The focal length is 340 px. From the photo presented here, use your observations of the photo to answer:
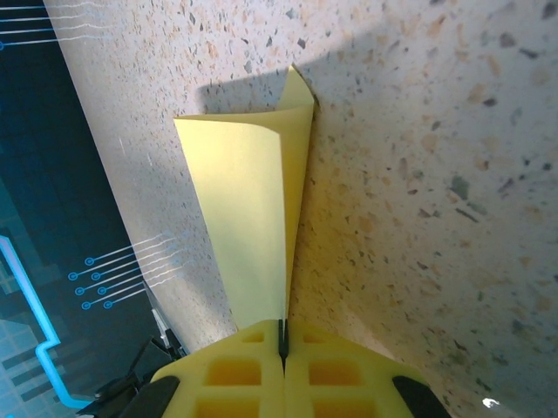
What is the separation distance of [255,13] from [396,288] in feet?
0.26

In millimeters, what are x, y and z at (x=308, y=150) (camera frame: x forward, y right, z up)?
(92, 8, 17)

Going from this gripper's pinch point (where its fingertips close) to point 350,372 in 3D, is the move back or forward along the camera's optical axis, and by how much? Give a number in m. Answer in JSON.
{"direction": "back", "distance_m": 0.024}

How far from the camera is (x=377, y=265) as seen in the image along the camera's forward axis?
84 millimetres

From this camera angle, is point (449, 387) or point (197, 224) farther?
point (197, 224)

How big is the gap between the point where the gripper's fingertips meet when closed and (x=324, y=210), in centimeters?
3.7

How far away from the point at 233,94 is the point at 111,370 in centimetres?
88.1

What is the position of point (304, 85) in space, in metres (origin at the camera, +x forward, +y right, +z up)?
(0.083, 0.006, 0.031)

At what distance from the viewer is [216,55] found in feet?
0.38

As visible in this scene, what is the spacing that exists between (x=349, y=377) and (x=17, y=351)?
865 mm

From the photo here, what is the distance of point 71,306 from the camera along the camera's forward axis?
28.63 inches

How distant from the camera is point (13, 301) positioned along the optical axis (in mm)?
673

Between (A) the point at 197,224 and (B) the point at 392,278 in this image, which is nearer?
(B) the point at 392,278

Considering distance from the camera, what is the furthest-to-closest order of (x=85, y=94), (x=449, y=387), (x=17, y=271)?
1. (x=17, y=271)
2. (x=85, y=94)
3. (x=449, y=387)

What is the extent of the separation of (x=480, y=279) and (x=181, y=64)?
0.14 meters

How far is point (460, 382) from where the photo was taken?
0.07m

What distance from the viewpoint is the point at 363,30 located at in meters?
0.06

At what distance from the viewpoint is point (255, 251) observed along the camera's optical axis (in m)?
0.14

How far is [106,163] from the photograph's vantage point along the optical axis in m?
0.58

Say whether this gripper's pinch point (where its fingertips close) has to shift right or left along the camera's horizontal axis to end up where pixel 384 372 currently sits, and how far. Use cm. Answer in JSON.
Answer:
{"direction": "right", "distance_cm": 1.8}

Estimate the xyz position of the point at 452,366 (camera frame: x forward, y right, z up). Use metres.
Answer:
(0.074, 0.038, -0.034)

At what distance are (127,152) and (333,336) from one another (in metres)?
0.33

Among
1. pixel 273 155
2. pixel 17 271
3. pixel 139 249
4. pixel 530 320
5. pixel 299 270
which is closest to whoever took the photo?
pixel 530 320

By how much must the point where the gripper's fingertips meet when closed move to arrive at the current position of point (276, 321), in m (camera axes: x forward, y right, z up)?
(-0.005, -0.002, 0.006)

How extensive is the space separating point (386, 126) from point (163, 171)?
20.3 cm

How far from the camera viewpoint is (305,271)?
4.58 inches

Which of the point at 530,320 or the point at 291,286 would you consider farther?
the point at 291,286
